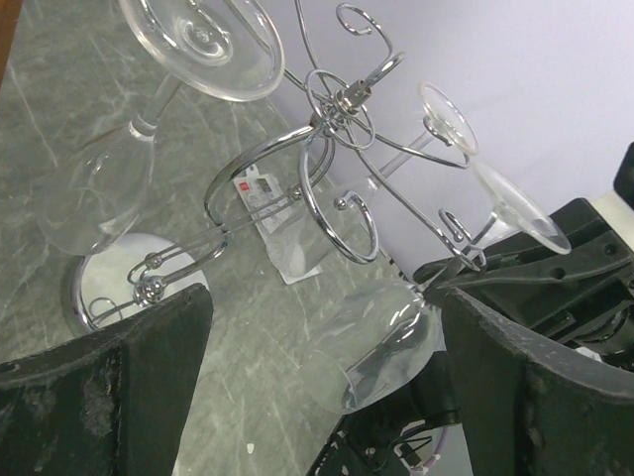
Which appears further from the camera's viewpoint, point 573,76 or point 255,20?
point 573,76

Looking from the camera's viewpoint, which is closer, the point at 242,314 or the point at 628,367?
the point at 628,367

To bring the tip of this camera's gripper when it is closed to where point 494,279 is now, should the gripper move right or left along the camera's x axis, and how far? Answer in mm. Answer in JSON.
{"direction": "right", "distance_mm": 102}

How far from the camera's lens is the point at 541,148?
633mm

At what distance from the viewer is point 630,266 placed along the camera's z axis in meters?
0.237

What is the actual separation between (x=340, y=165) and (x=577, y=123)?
40.0 cm

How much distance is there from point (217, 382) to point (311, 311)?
17.7 centimetres

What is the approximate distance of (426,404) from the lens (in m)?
0.518

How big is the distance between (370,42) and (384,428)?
23.29 inches

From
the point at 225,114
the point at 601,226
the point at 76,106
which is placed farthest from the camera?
the point at 225,114

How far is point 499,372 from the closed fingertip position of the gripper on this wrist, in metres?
0.070

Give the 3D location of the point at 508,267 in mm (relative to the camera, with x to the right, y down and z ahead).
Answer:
(116, 18, 250)

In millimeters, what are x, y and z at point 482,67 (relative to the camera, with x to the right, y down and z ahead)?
(251, -256, 629)

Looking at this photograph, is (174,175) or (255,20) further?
(174,175)

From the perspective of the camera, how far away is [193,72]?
0.158 metres

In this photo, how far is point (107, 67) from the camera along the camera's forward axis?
57.7cm

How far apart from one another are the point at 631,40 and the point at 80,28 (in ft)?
2.374

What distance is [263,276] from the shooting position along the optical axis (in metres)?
0.580

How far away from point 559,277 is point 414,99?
1.703 ft

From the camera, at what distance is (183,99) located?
0.640 meters

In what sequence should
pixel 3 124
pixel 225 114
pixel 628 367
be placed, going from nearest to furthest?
pixel 628 367 → pixel 3 124 → pixel 225 114

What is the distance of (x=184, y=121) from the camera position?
62.1 centimetres

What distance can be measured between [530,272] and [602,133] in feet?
1.551

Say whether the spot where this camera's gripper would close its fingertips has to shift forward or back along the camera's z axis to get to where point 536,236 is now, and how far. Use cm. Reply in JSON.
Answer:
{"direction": "forward", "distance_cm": 7.4}

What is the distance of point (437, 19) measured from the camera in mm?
634

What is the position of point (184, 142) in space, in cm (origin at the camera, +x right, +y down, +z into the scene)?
(-18.1, -13.2, 60.2)

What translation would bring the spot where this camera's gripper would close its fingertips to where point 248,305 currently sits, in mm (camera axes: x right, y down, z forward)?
(-88, 67, 394)
